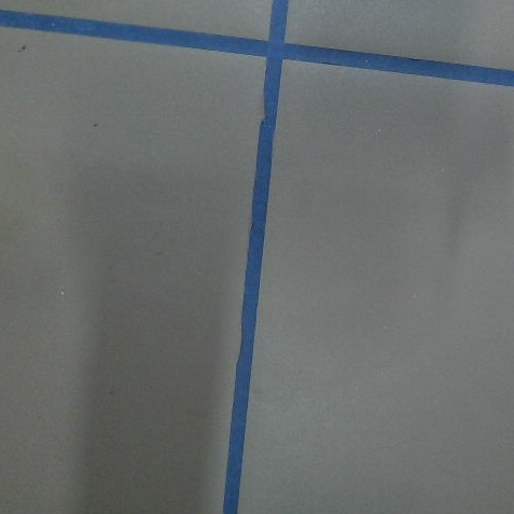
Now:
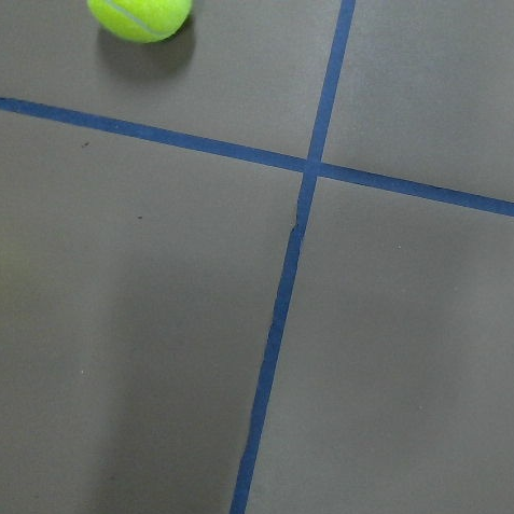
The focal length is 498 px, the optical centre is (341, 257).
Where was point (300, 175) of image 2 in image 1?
[263, 60]
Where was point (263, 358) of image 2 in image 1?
[247, 262]
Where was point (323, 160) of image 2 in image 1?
[287, 40]
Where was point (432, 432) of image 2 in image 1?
[428, 321]
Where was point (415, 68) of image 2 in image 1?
out of view
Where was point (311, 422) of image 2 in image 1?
[304, 322]
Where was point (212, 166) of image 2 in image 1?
[165, 59]
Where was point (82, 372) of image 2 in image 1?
[62, 293]
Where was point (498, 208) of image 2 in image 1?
[485, 77]
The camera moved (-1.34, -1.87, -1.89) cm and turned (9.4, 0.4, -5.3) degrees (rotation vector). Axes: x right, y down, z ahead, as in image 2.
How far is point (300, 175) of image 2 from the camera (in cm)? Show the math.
Match in image 1: (263, 60)
Lens distortion: small
Corrected for the turn = (263, 60) rotated by (-9.4, -0.4, 5.3) degrees = (277, 143)
Disparity in y = 143 - 175 = -32 px
Pixels from centre = 143 - 257 = -114 px
Depth = (focal length × move down - pixels from centre × move ahead) / disparity = (498 × (-1.87) - (-114) × (-1.89)) / (-32) = (-931.26 - 215.46) / (-32) = -1146.72 / (-32) = 35.8 cm
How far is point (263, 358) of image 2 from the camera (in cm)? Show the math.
Match in image 1: (247, 262)
Lens distortion: small
Corrected for the turn = (247, 262) rotated by (-9.4, -0.4, 5.3) degrees = (238, 335)
Disparity in x = 238 - 263 = -25 px
Pixels from centre = 238 - 341 = -103 px
Depth = (focal length × move right - pixels from centre × move ahead) / disparity = (498 × (-1.34) - (-103) × (-1.89)) / (-25) = (-667.32 - 194.67) / (-25) = -861.99 / (-25) = 34.5 cm
